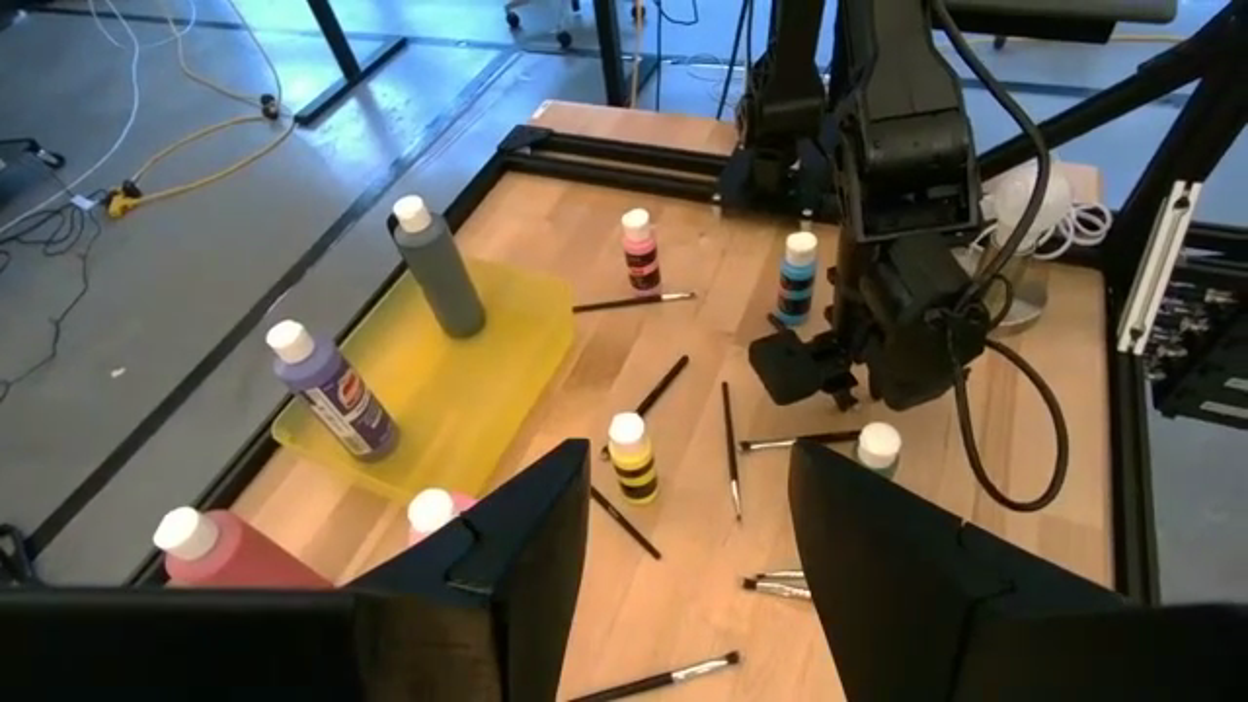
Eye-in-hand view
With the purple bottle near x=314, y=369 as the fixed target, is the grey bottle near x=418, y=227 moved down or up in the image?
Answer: down
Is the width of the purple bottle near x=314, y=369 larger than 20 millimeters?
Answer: yes
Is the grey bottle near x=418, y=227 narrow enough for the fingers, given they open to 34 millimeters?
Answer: no
